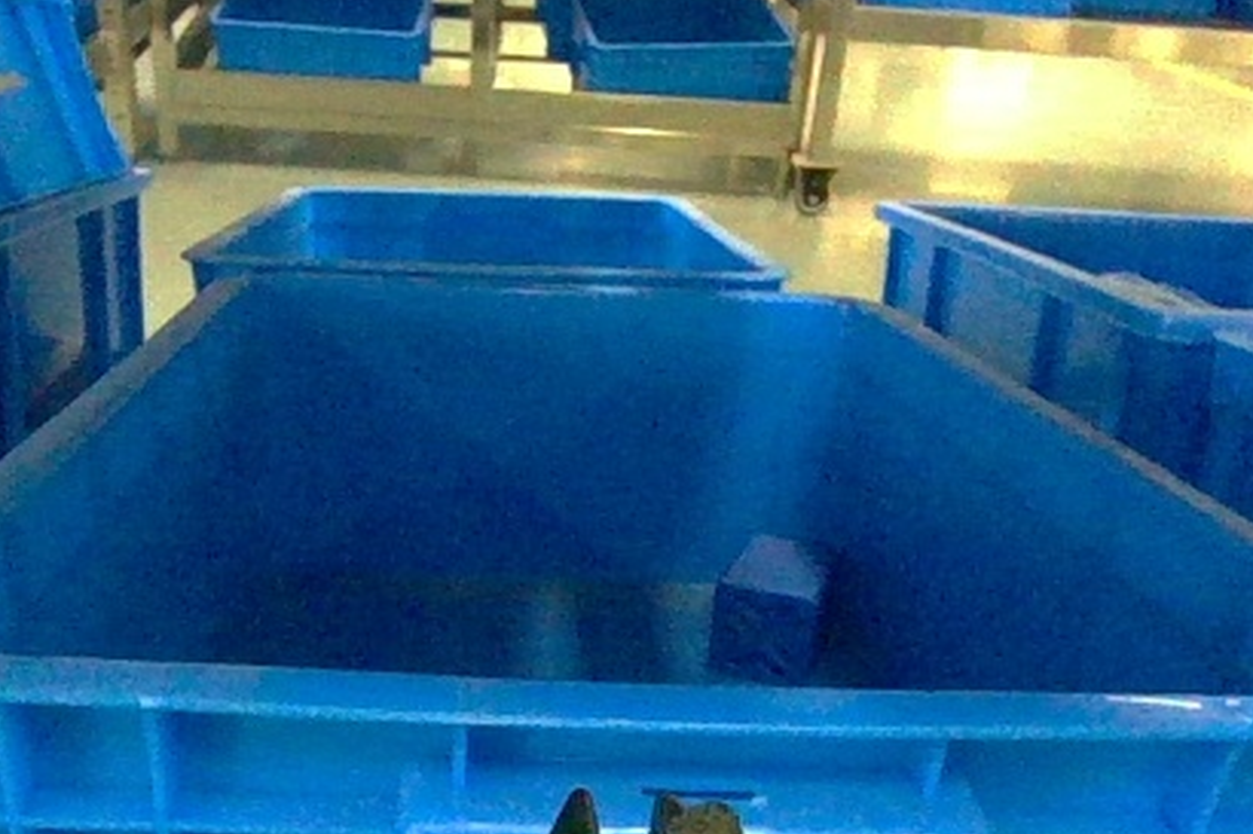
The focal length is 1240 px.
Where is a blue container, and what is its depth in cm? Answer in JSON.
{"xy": [634, 242], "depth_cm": 97.6}
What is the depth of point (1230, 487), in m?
0.560
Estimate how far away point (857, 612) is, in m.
0.563
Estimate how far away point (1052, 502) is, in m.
0.388
